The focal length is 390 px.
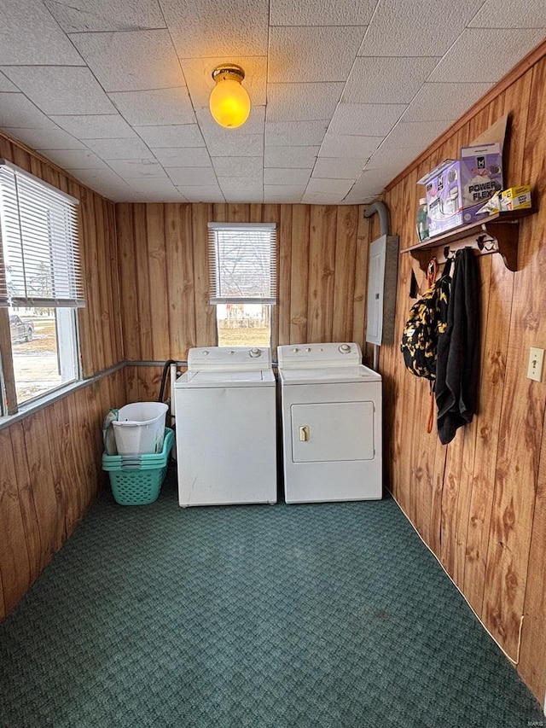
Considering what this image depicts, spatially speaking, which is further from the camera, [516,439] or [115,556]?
[115,556]

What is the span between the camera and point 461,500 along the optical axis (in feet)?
6.02

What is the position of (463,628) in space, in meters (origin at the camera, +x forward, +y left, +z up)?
(1.64, -0.81, -1.13)

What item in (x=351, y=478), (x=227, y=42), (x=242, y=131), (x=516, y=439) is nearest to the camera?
(x=227, y=42)

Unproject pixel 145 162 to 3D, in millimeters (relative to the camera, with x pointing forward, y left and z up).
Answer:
(2217, 734, 1159)

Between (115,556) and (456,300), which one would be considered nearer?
(456,300)

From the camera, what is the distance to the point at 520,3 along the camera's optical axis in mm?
1060

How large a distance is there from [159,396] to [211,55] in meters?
2.50

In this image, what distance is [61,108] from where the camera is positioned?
160 cm

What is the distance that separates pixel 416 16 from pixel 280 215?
2.08m

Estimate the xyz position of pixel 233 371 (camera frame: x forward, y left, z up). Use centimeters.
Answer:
(300, 31, -6)

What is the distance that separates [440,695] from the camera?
1376 mm

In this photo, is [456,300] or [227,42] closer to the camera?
[227,42]

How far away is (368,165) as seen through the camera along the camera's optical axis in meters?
2.29

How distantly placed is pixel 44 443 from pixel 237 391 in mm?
1144

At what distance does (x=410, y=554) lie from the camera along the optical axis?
2127mm

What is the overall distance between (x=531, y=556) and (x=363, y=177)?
222 cm

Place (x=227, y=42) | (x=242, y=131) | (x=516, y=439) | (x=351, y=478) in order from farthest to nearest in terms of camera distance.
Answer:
(x=351, y=478)
(x=242, y=131)
(x=516, y=439)
(x=227, y=42)

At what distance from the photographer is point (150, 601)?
1810mm

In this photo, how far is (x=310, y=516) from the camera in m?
2.53

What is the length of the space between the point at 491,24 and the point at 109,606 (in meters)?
2.62

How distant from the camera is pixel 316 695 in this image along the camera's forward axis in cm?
138

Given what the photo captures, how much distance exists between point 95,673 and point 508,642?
5.20 feet
